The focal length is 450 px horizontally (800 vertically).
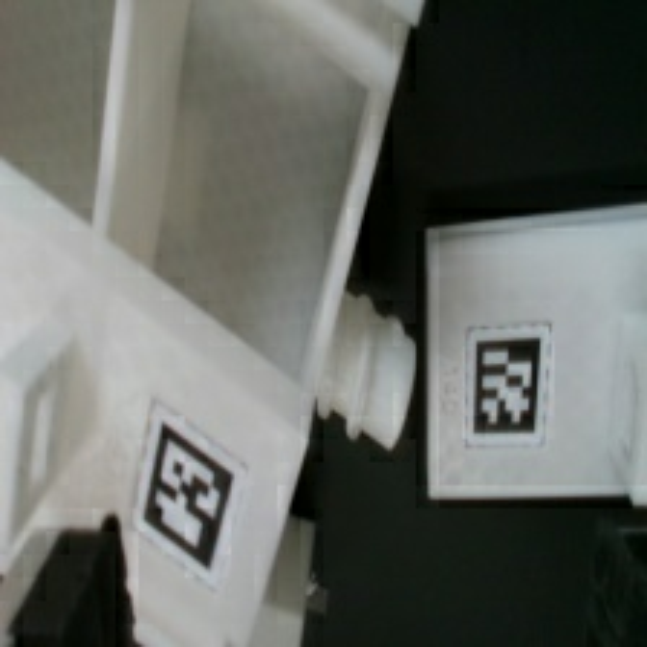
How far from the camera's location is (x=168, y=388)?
113mm

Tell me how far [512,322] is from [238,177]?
95 mm

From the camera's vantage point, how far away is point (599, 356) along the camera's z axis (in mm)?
147

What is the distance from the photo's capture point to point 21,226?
0.109 m

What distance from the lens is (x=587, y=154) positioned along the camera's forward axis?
145 millimetres

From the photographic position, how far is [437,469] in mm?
161

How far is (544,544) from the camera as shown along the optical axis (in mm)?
178

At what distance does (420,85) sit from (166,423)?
95 millimetres

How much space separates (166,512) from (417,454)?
0.095 meters

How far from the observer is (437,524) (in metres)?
0.182

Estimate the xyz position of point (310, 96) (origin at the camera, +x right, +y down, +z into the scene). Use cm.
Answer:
(-0.6, -4.1, 14.9)

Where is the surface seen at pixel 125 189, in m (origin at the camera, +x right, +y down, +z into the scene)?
(-0.054, -0.020, 0.123)

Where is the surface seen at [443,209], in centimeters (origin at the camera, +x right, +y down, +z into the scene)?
(3.9, -2.1, 15.3)

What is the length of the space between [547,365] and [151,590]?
12.7cm

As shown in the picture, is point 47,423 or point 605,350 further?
point 605,350

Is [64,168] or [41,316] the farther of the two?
[64,168]

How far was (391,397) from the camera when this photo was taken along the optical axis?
0.129 m

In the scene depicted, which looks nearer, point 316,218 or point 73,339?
point 73,339

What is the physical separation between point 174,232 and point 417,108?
3.44 inches

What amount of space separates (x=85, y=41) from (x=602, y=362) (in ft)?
0.583

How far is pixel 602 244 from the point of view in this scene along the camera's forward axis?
139 millimetres
